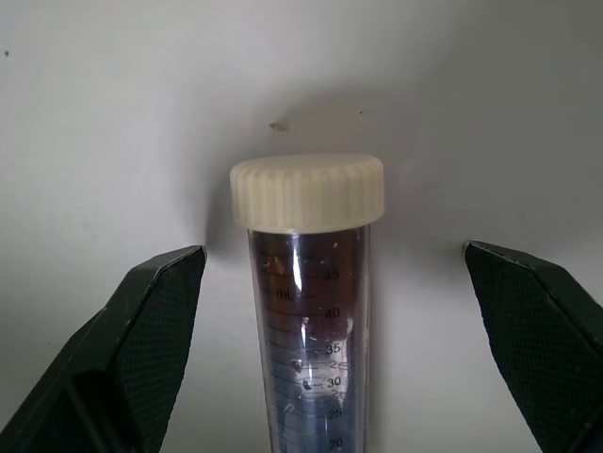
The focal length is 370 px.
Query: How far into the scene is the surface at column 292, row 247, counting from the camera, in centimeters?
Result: Around 7.4 cm.
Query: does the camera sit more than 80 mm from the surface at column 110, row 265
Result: Yep
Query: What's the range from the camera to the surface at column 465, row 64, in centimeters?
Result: It's about 8.6 cm away.
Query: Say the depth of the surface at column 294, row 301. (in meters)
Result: Looks like 0.079 m.
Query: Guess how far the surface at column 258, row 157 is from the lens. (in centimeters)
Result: Roughly 9.5 cm from the viewpoint.
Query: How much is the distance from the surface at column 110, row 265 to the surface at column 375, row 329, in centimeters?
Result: About 7.8 cm.
